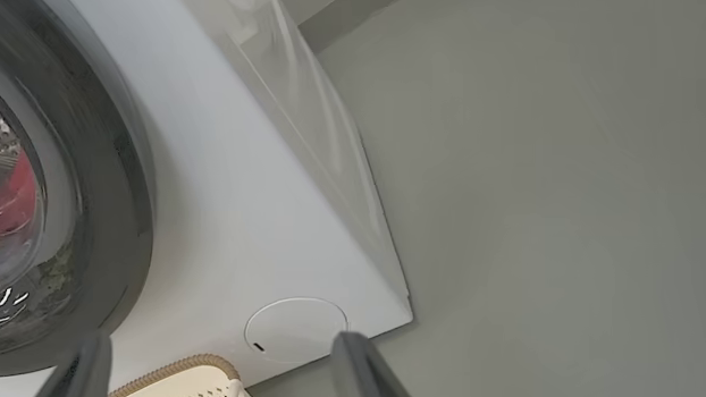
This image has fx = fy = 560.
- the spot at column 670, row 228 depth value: 549 millimeters
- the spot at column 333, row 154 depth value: 560 millimeters
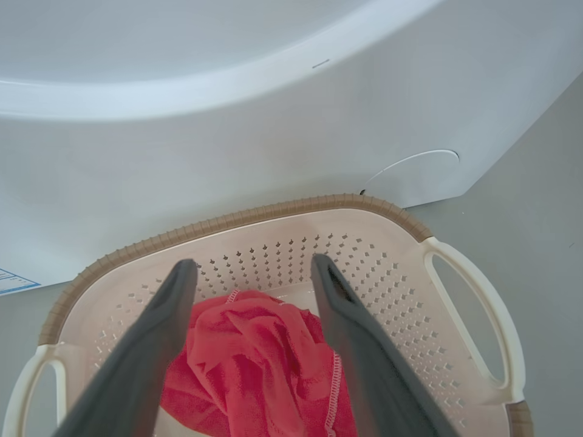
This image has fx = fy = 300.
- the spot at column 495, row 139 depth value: 264 millimeters
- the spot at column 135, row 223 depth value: 208 millimeters
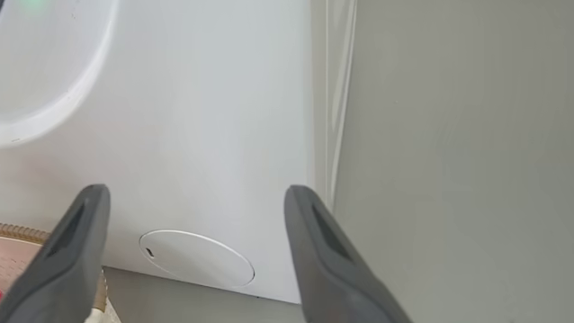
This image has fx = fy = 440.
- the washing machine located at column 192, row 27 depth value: 184 millimeters
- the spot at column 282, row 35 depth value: 182 millimeters
